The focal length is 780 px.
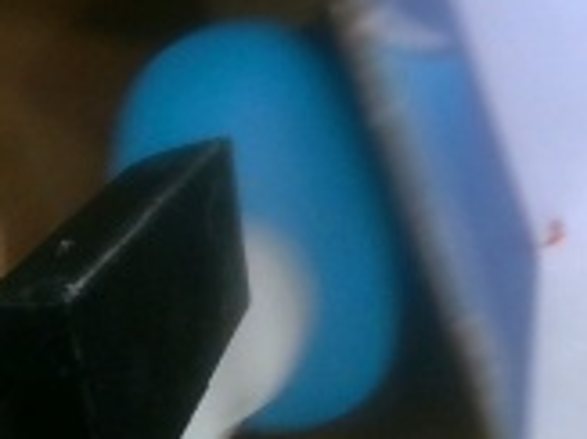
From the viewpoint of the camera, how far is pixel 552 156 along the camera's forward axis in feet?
0.960

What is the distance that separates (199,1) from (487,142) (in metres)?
0.122

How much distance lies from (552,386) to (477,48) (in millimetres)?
147

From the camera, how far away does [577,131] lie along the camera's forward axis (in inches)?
11.30

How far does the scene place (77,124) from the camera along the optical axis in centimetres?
22.3

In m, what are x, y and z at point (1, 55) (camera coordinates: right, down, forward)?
(-0.068, -0.040, 0.205)

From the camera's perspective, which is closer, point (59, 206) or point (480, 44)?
point (59, 206)

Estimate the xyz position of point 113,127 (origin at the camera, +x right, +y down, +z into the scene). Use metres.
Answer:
(-0.050, -0.027, 0.238)

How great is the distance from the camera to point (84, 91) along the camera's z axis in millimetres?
231

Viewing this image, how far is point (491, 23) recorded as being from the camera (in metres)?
0.285

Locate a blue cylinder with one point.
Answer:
(297,214)

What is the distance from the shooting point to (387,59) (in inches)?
5.92

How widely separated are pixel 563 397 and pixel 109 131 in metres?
0.212

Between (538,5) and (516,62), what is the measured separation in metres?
0.023

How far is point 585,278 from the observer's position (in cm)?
30.4

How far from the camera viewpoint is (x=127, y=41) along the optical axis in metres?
0.258
